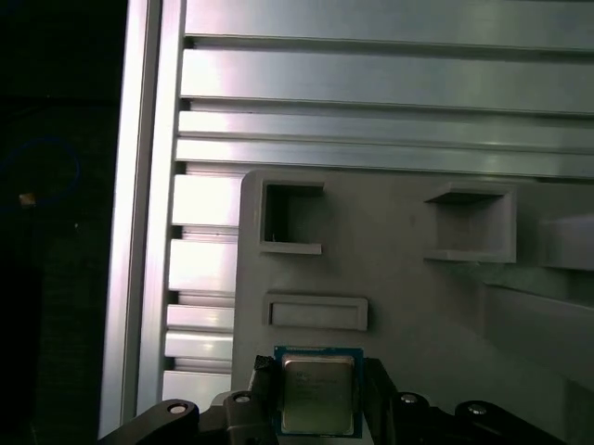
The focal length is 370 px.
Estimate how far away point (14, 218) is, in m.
1.089
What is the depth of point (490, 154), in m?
0.223
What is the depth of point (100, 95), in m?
1.097
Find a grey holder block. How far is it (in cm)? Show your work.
Position in the image: (473, 213)
Edges: (431, 221), (515, 223)
Size in the image = sqrt((515 - 431)^2 + (223 - 221)^2) = 84 px
Physical size: about 4.7 cm
Distance = focal length * physical size / size in the image = 370 * 4.7 / 84 = 20.7 cm
